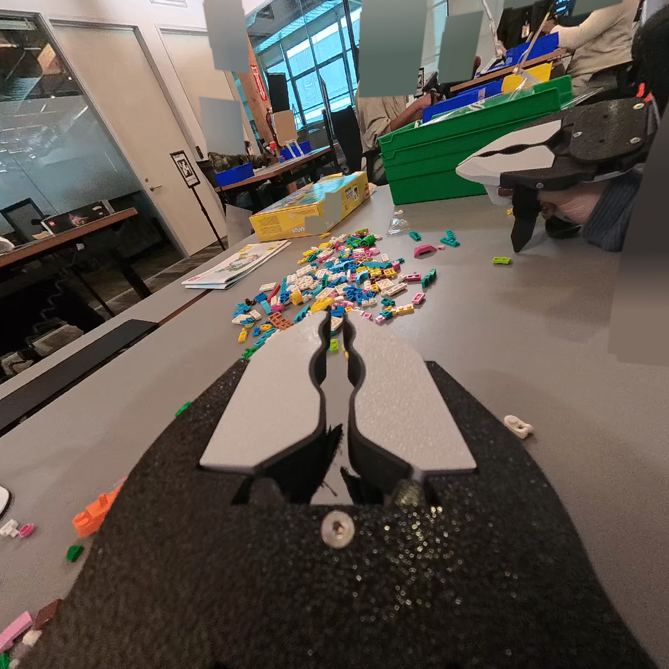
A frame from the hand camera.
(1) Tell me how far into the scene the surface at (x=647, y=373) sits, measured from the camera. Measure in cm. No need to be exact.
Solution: Depth: 17 cm.
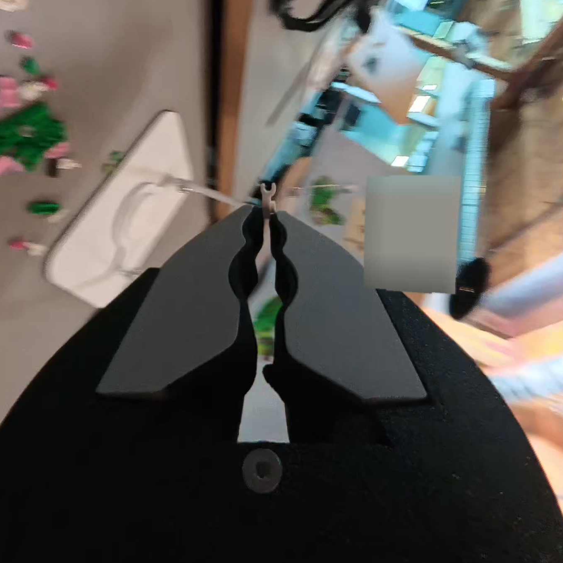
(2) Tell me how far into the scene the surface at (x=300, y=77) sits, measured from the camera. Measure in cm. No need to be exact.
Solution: Depth: 69 cm.
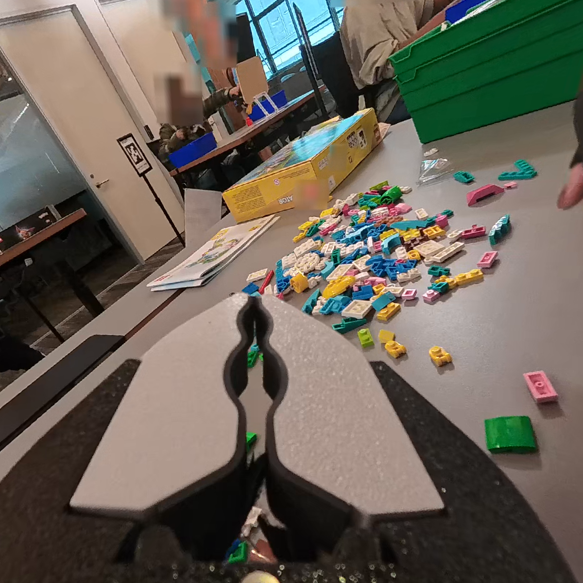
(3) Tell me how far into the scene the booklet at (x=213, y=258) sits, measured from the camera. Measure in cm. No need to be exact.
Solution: Depth: 58 cm.
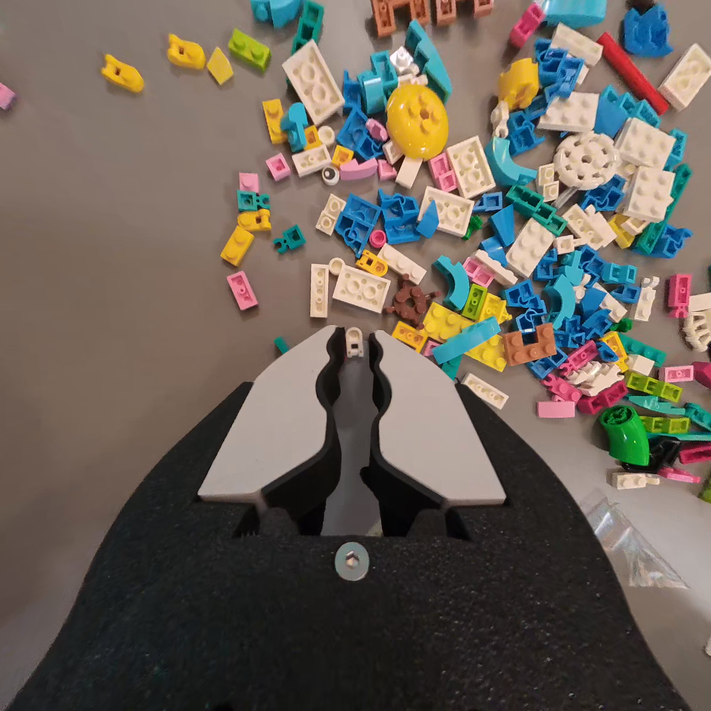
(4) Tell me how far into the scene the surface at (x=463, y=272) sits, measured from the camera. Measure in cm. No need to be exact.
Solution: Depth: 14 cm.
